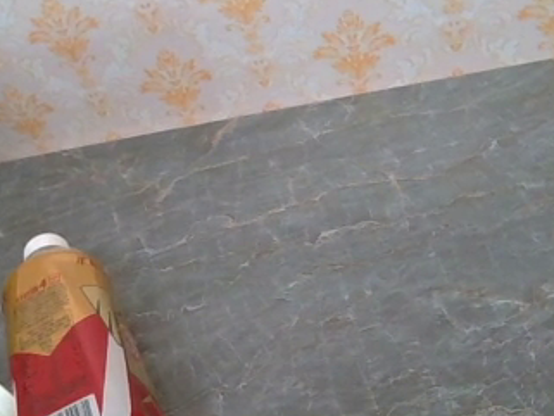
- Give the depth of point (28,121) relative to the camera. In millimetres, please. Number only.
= 580
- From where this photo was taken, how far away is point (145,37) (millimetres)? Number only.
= 522
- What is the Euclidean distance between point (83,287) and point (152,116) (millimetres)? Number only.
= 247
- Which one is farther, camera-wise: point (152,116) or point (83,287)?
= point (152,116)
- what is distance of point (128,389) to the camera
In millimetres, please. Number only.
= 295
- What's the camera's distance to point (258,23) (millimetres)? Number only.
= 509
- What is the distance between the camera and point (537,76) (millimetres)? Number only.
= 494
